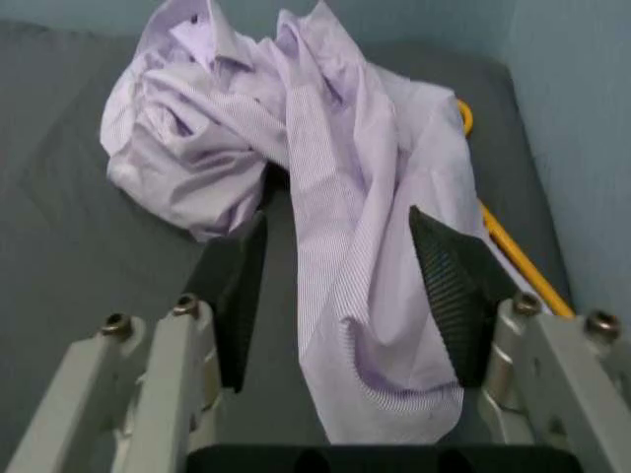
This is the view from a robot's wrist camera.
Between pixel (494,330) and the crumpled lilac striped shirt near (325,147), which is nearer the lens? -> Pixel (494,330)
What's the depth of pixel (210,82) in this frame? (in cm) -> 33.4 cm
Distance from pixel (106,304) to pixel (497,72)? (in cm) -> 58.4 cm
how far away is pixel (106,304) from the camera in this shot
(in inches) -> 12.6 in
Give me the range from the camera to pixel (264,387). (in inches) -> 11.0 in
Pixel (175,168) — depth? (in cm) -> 31.5 cm
